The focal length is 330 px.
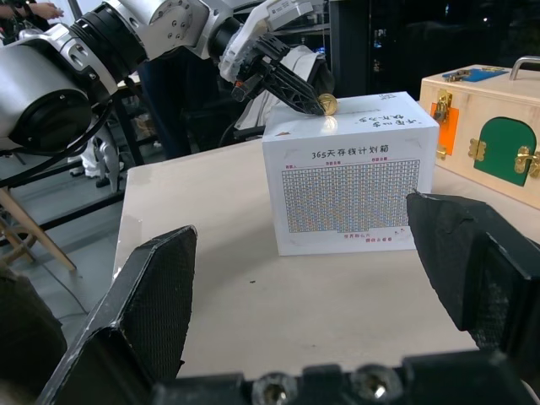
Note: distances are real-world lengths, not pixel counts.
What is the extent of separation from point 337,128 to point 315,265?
14.4 cm

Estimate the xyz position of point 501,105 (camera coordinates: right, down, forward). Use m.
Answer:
(0.267, -0.109, 0.374)

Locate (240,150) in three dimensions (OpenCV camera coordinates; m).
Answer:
(-0.046, -0.095, 0.627)

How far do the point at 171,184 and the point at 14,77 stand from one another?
0.294m

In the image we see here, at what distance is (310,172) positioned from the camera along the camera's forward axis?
328mm

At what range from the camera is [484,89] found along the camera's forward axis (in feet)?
1.275

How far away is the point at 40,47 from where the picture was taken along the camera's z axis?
271 mm

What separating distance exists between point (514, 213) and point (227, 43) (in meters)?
0.378

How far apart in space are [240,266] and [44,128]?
22.0 cm

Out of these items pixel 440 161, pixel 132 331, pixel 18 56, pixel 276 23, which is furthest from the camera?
pixel 440 161

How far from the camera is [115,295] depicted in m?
0.064

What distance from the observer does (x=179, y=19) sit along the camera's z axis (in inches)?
12.68

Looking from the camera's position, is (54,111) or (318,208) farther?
(318,208)

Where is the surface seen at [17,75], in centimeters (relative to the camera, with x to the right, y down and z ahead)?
(-18.9, -9.6, 25.1)

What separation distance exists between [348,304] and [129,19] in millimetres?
326

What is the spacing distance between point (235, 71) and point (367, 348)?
0.953 feet

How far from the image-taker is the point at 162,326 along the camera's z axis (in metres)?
0.072

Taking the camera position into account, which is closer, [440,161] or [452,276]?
[452,276]

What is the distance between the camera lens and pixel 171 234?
0.089 metres

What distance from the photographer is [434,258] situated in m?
0.086

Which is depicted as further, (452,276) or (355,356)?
(355,356)

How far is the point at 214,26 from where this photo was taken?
34.8 cm

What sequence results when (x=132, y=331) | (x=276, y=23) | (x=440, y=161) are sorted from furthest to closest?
1. (x=440, y=161)
2. (x=276, y=23)
3. (x=132, y=331)
